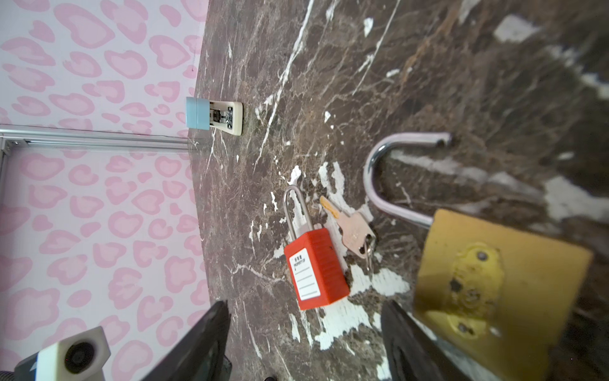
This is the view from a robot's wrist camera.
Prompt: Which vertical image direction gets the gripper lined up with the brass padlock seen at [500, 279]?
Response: up

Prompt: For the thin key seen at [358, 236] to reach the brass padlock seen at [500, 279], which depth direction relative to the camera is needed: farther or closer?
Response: closer

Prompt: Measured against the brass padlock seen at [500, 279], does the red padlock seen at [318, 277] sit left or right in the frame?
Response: left

